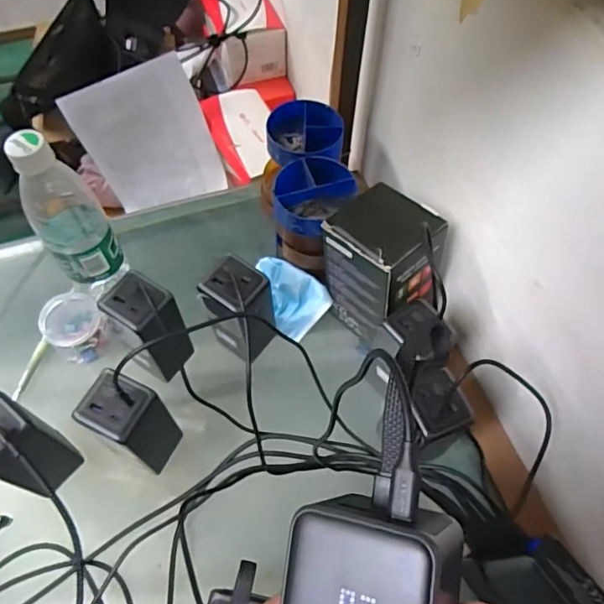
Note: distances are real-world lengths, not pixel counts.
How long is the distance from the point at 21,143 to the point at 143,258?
23.7 cm

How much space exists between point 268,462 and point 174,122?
1.832ft

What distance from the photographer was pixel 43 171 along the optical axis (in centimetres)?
43.3

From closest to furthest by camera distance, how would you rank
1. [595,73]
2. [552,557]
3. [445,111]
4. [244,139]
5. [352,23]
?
[595,73] < [552,557] < [445,111] < [352,23] < [244,139]

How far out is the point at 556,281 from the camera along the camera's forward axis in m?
0.389

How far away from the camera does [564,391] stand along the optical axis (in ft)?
1.362

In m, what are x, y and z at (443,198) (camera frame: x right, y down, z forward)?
(0.141, -0.103, 0.514)

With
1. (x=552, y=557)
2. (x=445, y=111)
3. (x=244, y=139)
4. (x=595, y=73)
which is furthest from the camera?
(x=244, y=139)

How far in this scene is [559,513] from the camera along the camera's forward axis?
474 millimetres

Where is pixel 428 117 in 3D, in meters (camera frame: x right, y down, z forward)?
(0.123, -0.179, 0.502)

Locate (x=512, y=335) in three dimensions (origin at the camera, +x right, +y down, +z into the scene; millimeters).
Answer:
(190, 30, 463)

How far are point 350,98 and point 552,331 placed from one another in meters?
0.355

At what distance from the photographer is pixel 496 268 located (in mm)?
459

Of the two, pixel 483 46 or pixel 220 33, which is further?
pixel 220 33

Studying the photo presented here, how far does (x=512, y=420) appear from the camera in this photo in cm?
51.0

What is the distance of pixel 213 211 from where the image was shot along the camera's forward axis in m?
0.679

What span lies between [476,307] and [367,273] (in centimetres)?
12.4

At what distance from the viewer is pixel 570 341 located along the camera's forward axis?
389mm

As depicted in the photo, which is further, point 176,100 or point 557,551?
point 176,100

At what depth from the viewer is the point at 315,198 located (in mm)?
530

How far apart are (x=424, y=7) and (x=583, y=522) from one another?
47.1 cm

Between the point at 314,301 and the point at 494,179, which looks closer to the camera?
the point at 494,179

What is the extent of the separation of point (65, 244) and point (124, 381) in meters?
0.214
